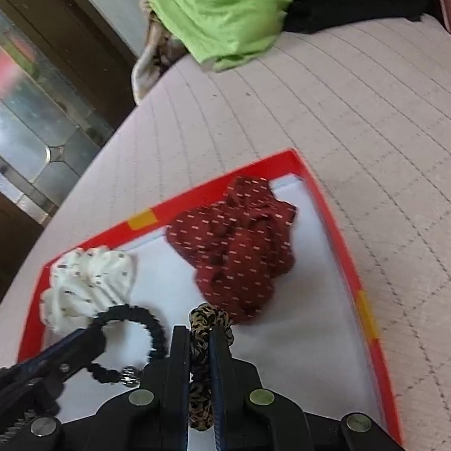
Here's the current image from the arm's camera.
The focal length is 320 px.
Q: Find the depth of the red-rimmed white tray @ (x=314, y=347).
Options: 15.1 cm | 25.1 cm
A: 15.1 cm
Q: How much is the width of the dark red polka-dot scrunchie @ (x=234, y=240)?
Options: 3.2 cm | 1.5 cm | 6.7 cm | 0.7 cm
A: 6.7 cm
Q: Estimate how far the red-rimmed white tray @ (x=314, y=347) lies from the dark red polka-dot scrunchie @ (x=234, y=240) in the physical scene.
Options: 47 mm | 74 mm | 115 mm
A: 74 mm
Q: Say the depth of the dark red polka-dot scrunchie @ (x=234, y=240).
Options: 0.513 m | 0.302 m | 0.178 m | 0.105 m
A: 0.178 m
